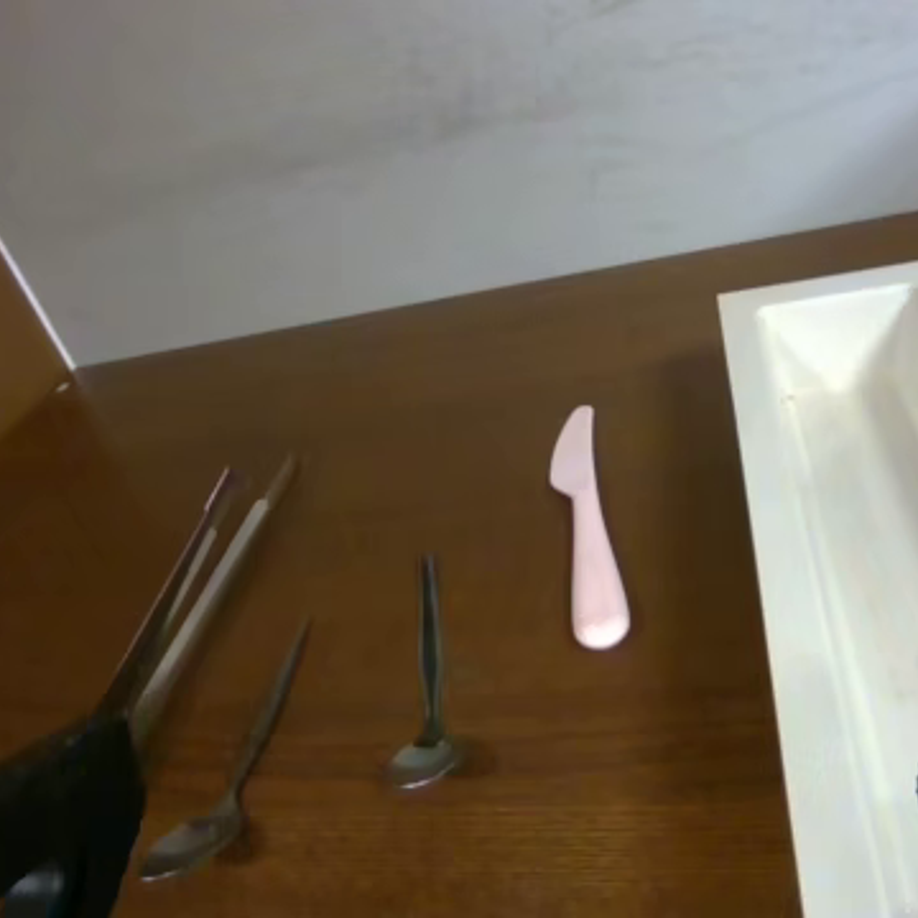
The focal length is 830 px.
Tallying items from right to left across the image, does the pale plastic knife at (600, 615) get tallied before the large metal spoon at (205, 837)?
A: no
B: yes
B
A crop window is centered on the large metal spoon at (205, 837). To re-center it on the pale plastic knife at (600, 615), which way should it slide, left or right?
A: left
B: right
B
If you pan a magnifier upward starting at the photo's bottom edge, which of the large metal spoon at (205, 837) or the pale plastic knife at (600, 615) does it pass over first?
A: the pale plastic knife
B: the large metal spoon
B
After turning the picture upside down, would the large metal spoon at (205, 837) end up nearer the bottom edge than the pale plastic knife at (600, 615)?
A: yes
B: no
B
